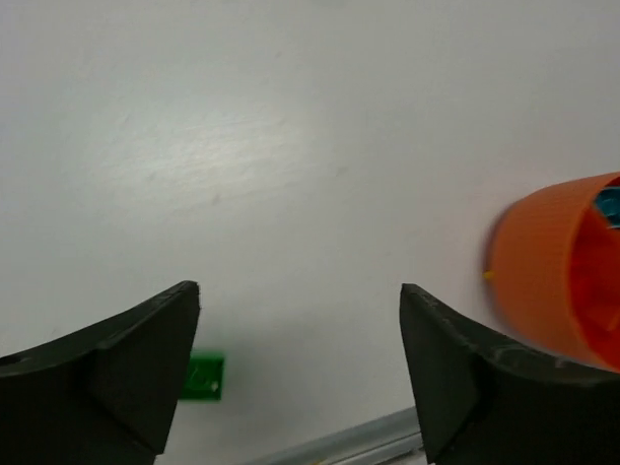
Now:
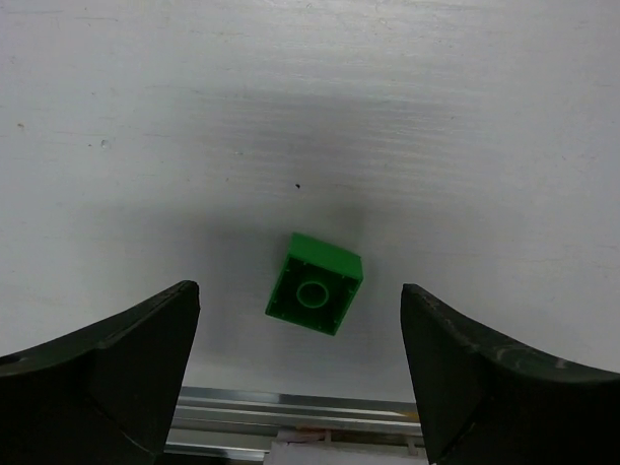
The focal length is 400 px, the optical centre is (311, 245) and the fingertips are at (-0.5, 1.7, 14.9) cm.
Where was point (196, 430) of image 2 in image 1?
out of view
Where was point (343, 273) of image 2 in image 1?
[212, 357]
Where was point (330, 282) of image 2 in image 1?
[207, 370]
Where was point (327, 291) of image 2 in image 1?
[206, 377]
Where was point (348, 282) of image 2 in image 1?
[218, 363]
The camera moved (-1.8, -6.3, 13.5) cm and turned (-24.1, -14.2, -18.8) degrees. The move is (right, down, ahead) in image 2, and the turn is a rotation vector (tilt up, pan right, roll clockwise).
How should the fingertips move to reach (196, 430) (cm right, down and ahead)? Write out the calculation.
In image 1: out of view, so can't triangulate
Depth by eye ≈ 24.2 cm
Right of the camera ≈ -7.1 cm
Down from the camera ≈ 11.3 cm
From the fingertips = (right, down, depth) - fingertips = (-7.1, 11.3, 24.2) - (-0.5, 1.7, 14.9) = (-6.6, 9.6, 9.3) cm
Is that point where the fingertips would close? no
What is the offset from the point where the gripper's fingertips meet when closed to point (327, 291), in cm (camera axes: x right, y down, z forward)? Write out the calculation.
In image 1: (206, 377)
Lens distortion: small
With the camera's turn undone = (206, 377) rotated by (24.1, 14.2, 18.8) degrees = (301, 183)
Shift in y = 183 - 291 = -108 px
Pixels from centre = 183 - 245 = -62 px
Depth = (focal length * move down - pixels from centre * move ahead) / shift = (400 * (-6.3) - (-62) * 13.5) / (-108) = (-2520 - (-837)) / (-108) = -1683 / (-108) = 15.6 cm
Right of the camera = (x - centre x) * depth / focal length = (327 - 311) * 15.6 / 400 = 0.6 cm
Down from the camera = (y - centre y) * depth / focal length = (291 - 245) * 15.6 / 400 = 1.8 cm
From the fingertips = (right, down, depth) - fingertips = (0.6, 1.8, 15.6) - (-0.5, 1.7, 14.9) = (1.1, 0.1, 0.7) cm
Is that point where the fingertips would close? yes
